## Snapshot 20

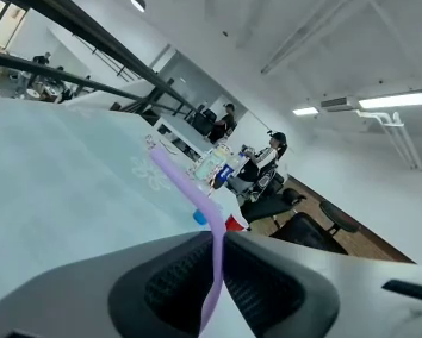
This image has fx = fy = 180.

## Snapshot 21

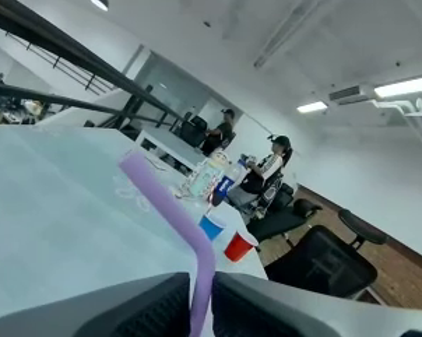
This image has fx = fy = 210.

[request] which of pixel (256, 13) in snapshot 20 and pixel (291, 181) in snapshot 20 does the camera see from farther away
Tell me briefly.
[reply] Pixel (291, 181) in snapshot 20, by depth.
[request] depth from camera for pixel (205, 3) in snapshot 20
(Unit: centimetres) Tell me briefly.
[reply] Somewhere near 392 cm.
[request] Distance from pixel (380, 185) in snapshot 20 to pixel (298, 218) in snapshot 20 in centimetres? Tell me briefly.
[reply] Around 320 cm.
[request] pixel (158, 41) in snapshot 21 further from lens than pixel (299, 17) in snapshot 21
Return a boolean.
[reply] True
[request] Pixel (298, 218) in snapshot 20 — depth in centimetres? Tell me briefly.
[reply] 137 cm, roughly.
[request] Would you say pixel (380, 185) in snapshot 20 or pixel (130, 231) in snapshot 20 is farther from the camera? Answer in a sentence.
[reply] I think pixel (380, 185) in snapshot 20.
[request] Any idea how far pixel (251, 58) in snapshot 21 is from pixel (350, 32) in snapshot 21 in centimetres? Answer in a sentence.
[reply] It's about 324 cm.
